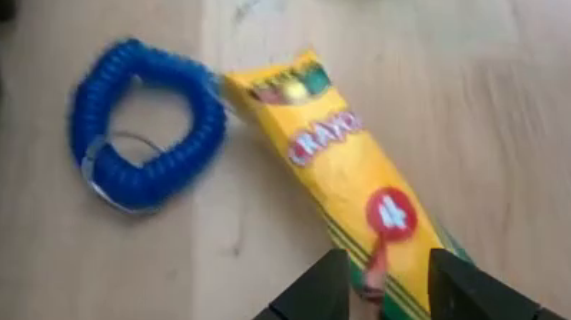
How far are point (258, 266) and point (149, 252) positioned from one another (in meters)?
0.030

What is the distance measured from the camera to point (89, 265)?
0.419 ft

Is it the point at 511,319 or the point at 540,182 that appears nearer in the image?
the point at 511,319

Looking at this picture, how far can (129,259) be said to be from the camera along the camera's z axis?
130 millimetres

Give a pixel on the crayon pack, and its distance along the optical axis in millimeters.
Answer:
(335,193), 123 millimeters

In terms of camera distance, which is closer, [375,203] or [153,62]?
[375,203]

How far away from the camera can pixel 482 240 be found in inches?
5.87

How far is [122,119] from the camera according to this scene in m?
0.150

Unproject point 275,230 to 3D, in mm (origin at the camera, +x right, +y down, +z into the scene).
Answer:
(-3, 21, 140)

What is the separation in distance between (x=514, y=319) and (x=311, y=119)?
77 mm

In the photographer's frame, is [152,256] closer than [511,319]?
No

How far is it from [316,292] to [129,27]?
0.127m

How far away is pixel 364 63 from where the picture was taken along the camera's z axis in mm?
180

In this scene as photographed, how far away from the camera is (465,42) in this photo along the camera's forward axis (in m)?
0.196

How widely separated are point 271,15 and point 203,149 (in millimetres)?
69

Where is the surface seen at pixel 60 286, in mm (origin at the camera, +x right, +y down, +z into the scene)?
(-57, 33, 124)

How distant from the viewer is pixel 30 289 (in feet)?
0.403

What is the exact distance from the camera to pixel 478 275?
0.084m
